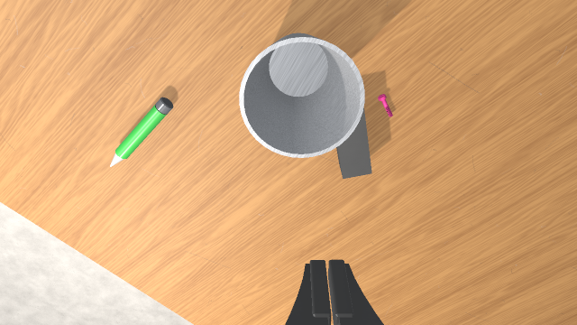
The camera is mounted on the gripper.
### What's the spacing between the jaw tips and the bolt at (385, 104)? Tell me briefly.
244 mm, roughly.

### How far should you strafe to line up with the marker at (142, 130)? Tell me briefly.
156 mm left, roughly.

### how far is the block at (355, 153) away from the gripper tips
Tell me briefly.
My estimate: 222 mm.

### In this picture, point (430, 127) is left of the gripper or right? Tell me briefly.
From what I can see, right.

